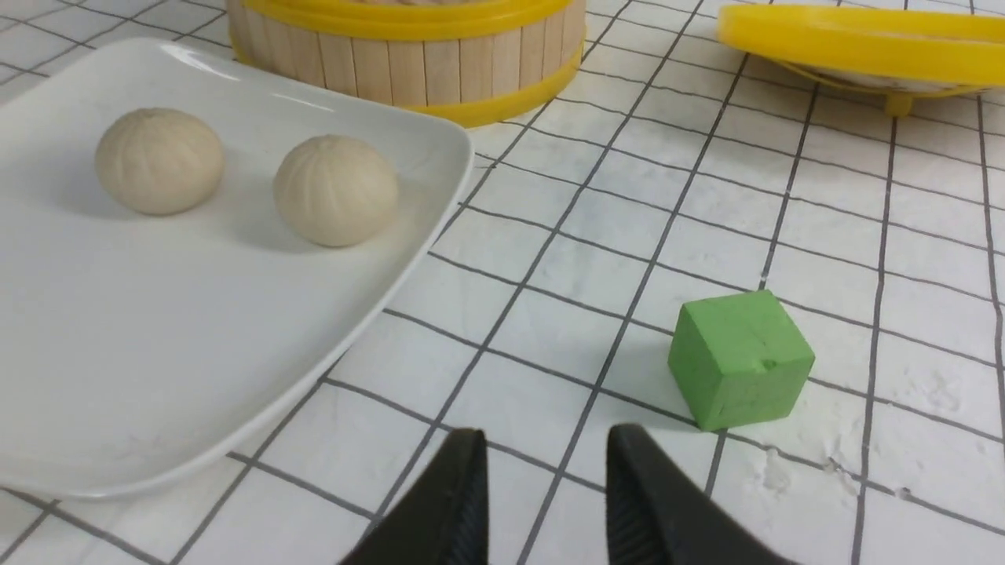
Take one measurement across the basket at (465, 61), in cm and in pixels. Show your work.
Physical span: about 19.6 cm
Edges: (245, 63), (579, 63)
Apparent span = 579 - 245 = 334 px
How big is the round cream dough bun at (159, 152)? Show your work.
Physical span: about 4.7 cm
Edges: (159, 108), (159, 215)
Apparent span = 215 - 108 = 107 px
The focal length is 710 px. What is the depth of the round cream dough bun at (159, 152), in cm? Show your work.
Distance from the camera = focal length * physical span / apparent span = 710 * 4.7 / 107 = 31.2 cm
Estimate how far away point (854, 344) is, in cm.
29.3
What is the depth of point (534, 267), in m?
0.320
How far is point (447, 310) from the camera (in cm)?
29.8
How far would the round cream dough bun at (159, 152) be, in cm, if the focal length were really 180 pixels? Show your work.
Distance from the camera = focal length * physical span / apparent span = 180 * 4.7 / 107 = 7.9 cm
